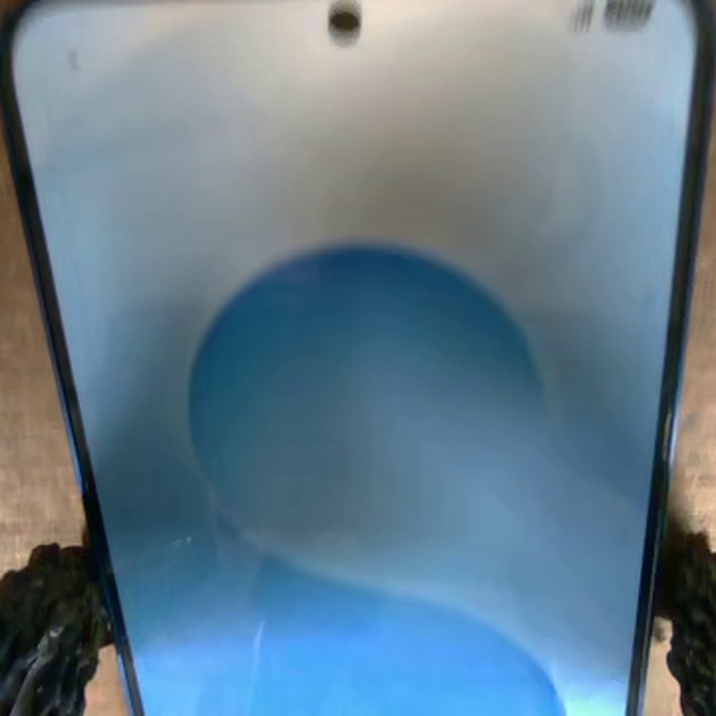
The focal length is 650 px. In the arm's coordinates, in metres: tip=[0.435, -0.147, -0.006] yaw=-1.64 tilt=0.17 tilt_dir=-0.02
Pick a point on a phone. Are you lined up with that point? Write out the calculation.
Phone: pixel (357, 191)
Spot straight below the gripper: (394, 587)
Offset right in the picture ≈ -0.004 m
Offset up in the picture ≈ 0.057 m
Picture right, in the arm's axes = (cos(yaw), sin(yaw)) = (cos(-1.64), sin(-1.64)) = (-0.069, -0.998)
Picture up, in the arm's axes = (-sin(yaw), cos(yaw)) = (0.998, -0.069)
Move = offset right × picture right + offset up × picture up = -0.004 × (-0.069, -0.998) + 0.057 × (0.998, -0.069) = (0.057, 0.000) m
Target = tip + move = (0.435, -0.147) + (0.057, 0.000) = (0.492, -0.147) m
Length of the move = √(0.057² + 0.000²) = 0.057 m
Lined up (within 0.02 m)? 0.057 ≥ 0.02, so no
